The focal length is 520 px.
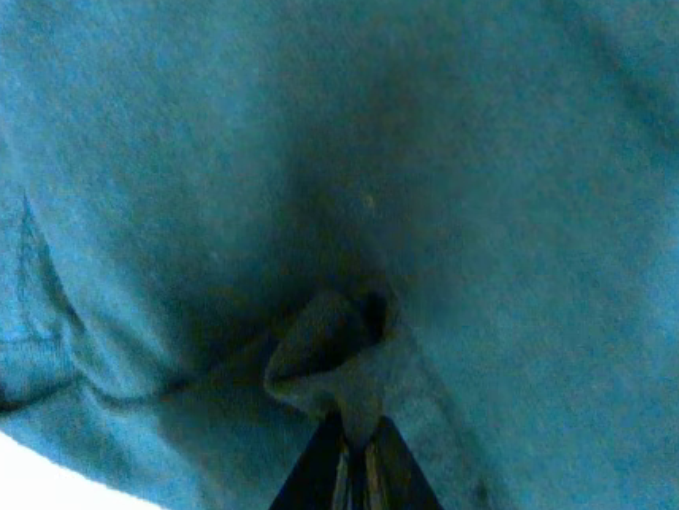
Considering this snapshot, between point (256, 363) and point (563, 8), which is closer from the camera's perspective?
point (563, 8)

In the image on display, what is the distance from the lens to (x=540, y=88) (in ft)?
0.278

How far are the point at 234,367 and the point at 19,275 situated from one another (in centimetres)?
4.6

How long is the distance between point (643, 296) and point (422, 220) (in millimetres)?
43

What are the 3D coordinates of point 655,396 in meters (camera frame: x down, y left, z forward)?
(0.027, -0.061, 0.096)

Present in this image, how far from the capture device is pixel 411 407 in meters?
0.103

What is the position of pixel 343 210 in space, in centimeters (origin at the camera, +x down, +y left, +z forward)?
(-0.8, -0.1, 9.5)

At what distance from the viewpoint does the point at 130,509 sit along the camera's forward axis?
0.127m

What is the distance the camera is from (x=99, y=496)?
0.415ft

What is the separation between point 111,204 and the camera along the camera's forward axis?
9.4 centimetres

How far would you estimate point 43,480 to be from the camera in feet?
0.418

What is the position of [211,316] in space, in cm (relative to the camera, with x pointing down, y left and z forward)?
(1.2, 2.5, 10.1)

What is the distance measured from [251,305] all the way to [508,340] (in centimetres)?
5.0

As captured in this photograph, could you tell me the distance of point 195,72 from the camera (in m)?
0.087

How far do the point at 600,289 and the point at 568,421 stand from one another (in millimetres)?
27

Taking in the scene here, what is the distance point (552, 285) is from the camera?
3.68 inches

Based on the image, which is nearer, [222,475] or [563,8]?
[563,8]

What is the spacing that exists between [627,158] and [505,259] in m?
0.027

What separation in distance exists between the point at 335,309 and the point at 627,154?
59mm

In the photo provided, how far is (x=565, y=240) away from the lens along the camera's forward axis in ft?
0.300
